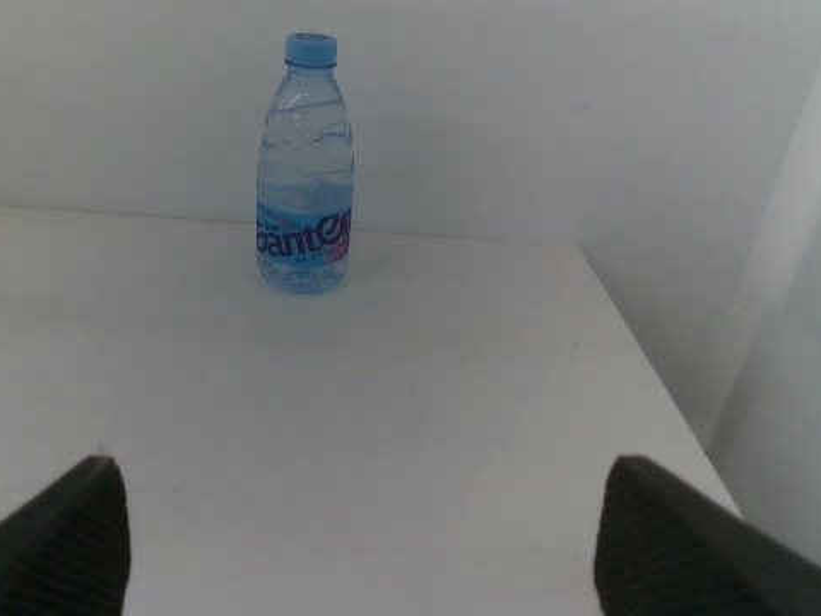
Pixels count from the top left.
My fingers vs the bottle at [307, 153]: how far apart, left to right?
0.017 m to the left

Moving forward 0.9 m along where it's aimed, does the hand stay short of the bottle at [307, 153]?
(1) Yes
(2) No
(2)

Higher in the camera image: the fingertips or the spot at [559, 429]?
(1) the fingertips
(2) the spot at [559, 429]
(2)

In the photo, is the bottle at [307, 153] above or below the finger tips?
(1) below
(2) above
(2)

